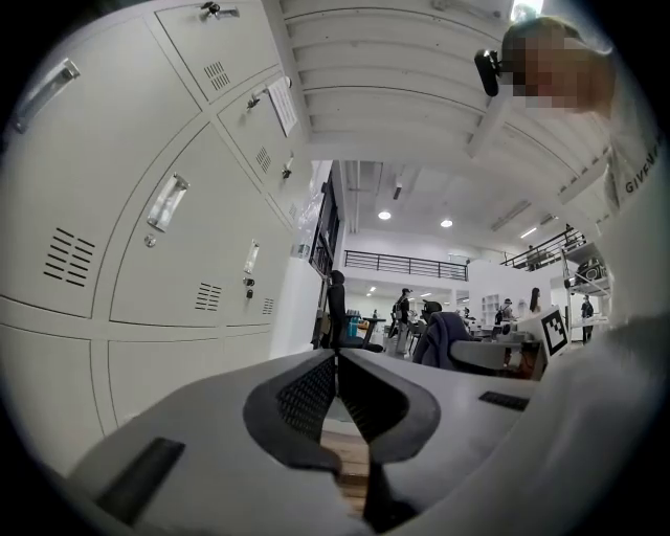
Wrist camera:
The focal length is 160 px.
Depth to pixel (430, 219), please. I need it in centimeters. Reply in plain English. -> In camera coordinates, pixel (430, 219) has a depth of 561.6 cm.
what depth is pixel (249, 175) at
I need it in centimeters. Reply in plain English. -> Along the camera's viewing axis, pixel (249, 175) is 39.7 cm out.
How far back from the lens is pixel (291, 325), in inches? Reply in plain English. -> Along the camera's viewing axis, pixel (291, 325) is 28.0 in out.
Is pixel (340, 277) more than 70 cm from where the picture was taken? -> yes
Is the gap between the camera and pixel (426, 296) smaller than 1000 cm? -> yes
